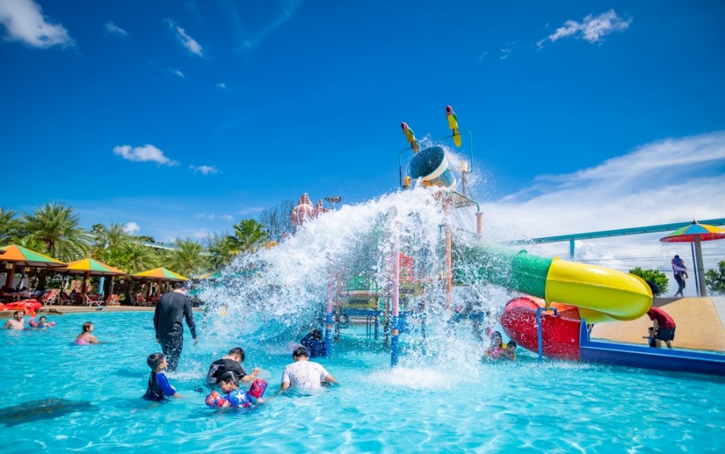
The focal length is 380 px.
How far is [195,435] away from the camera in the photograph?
14.7 feet

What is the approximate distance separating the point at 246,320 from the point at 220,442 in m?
13.7

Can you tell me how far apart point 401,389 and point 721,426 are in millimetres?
4473

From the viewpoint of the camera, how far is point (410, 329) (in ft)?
31.0

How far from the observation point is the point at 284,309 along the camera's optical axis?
11.8 meters

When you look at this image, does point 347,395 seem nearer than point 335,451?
No

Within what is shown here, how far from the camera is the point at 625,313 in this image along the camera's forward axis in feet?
29.4

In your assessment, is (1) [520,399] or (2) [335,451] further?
(1) [520,399]

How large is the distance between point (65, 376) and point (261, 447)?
5692mm

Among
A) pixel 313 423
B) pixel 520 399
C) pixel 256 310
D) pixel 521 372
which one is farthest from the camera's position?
pixel 256 310

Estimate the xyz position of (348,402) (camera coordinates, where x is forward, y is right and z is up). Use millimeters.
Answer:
(6047, -223, -2778)

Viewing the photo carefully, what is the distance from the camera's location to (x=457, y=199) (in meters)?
11.9

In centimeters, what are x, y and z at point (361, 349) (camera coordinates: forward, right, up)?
(1195, -4, -383)

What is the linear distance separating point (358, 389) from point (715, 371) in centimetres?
743

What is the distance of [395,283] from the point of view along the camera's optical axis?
27.2 ft

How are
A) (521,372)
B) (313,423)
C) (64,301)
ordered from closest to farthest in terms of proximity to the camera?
(313,423)
(521,372)
(64,301)

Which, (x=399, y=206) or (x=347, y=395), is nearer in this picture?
(x=347, y=395)

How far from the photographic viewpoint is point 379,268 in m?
10.7

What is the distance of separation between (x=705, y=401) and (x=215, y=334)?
15813mm

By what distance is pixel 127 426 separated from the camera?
4.73 metres

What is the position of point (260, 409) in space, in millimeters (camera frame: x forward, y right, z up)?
(5570, -1485, -2653)

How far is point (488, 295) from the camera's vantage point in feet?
35.9

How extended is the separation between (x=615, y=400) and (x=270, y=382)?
5953mm
